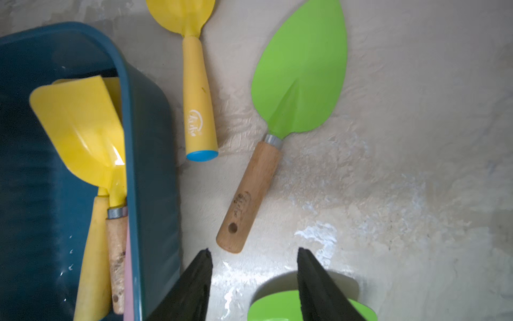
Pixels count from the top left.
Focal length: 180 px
1. What's the camera depth reading for the wooden handle @ 250,194?
13.7 cm
2. What's the camera depth reading for the box @ 155,139?
14.0 cm
3. Give your best guess for how wide the wooden handle @ 250,194 is.
2.1 cm
